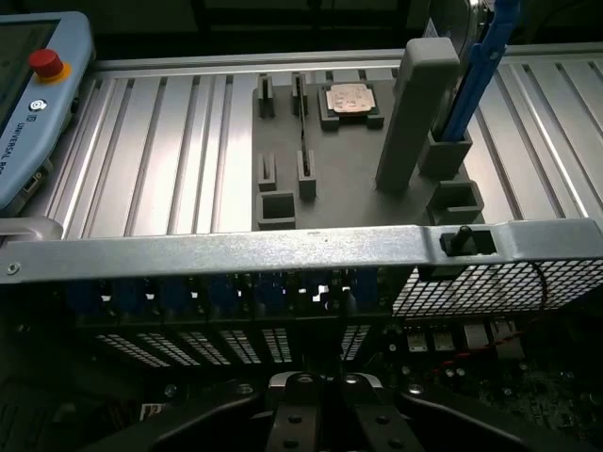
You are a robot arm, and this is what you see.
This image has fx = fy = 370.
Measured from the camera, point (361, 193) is thirty-six centimetres away.
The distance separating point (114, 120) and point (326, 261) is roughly thirty-nine centimetres.
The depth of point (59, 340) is seventeen centimetres.
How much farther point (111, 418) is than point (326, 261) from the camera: five centimetres.
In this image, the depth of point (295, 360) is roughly twenty-four centimetres.
